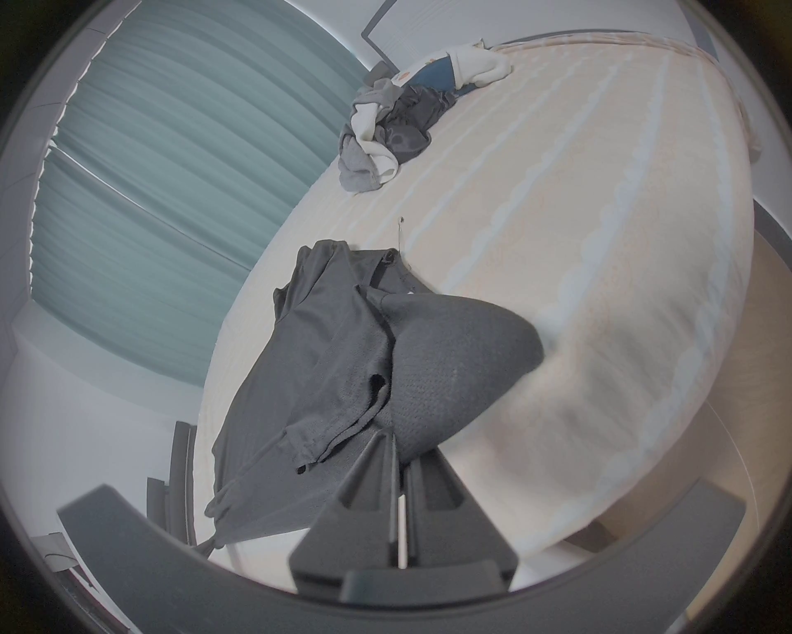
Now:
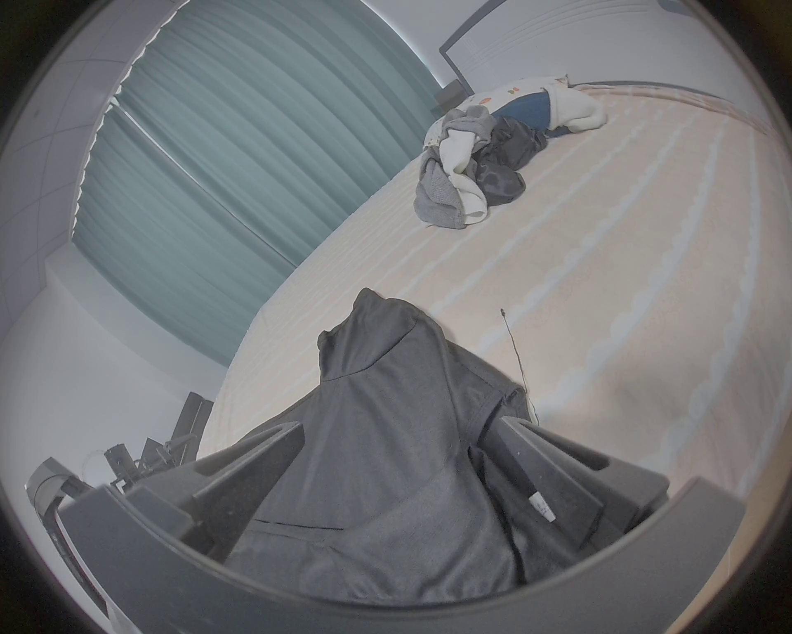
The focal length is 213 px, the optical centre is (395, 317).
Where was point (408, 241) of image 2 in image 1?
[338, 212]
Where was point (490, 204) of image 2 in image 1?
[401, 162]
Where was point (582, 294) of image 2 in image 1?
[467, 203]
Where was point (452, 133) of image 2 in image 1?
[358, 107]
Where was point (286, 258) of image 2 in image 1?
[240, 264]
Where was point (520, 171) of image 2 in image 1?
[429, 129]
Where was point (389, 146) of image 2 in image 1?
[323, 135]
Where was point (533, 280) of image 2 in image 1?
[428, 206]
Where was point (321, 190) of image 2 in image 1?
[264, 189]
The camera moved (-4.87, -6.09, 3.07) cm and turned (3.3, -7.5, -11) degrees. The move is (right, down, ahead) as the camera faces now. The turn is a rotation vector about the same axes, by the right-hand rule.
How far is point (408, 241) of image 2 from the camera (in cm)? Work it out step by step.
Same point in image 1: (338, 212)
Lens distortion: too large to triangulate
Estimated depth ≈ 41.5 cm
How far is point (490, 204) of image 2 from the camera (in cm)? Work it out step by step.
Same point in image 1: (401, 162)
Lens distortion: too large to triangulate
Estimated depth ≈ 29.9 cm
